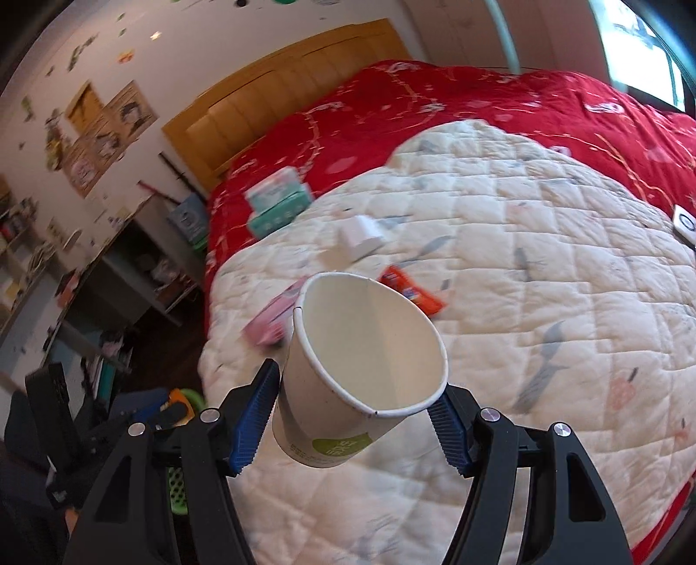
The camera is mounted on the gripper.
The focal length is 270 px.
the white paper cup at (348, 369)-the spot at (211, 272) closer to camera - The white paper cup at (348, 369).
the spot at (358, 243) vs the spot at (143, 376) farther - The spot at (143, 376).
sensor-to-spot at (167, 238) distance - 1345 mm.
